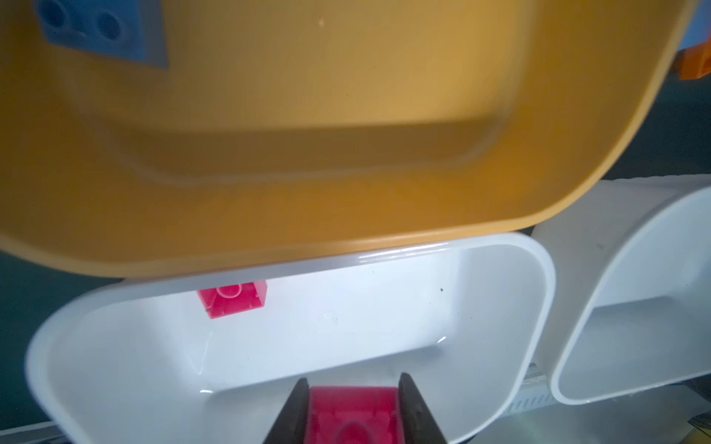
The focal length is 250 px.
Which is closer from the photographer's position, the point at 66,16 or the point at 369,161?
the point at 66,16

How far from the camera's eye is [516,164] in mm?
133

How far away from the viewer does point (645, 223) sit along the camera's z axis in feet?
0.432

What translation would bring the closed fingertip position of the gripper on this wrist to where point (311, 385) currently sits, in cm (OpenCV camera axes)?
(-3.2, 6.5, 12.4)

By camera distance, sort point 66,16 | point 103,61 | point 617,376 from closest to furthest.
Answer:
point 66,16 < point 103,61 < point 617,376

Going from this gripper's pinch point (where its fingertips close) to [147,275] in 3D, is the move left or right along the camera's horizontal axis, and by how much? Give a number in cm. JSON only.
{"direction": "left", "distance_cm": 7.3}

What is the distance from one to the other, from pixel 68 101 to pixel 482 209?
0.185m

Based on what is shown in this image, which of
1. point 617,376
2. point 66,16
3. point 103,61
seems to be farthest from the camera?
point 617,376

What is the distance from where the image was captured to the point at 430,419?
0.228ft

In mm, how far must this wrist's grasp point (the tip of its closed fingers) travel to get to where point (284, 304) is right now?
97

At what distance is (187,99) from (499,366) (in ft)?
0.789

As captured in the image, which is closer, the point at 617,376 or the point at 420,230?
the point at 420,230

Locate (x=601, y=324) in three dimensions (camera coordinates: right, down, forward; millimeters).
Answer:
(243, 73, 241)

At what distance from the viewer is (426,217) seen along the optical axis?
0.365 feet

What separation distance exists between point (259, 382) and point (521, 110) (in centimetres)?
25.6

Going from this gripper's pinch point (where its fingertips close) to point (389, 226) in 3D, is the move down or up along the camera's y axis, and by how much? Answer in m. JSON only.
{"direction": "up", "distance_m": 0.057}

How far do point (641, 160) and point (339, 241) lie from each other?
0.248 m

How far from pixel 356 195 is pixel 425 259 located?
0.086 metres

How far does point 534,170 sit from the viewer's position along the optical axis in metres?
0.124

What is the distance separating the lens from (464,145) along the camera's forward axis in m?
0.152

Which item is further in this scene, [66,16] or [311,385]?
[311,385]

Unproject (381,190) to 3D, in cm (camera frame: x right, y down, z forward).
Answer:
(1.7, -2.5, 13.2)

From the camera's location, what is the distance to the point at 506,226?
11.1 cm

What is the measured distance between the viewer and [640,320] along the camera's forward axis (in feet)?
0.805

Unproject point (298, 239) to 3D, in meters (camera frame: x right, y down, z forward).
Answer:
(-0.021, -0.001, 0.101)

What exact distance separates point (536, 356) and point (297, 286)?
0.183 meters

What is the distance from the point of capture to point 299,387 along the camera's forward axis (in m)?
0.087
